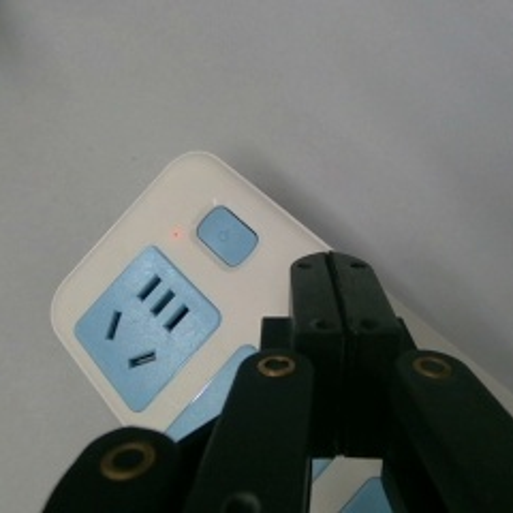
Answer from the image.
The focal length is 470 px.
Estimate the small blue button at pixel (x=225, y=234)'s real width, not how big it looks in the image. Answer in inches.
I'd put it at 0.4 inches.
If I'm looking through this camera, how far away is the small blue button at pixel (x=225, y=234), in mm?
Somewhere near 127 millimetres.
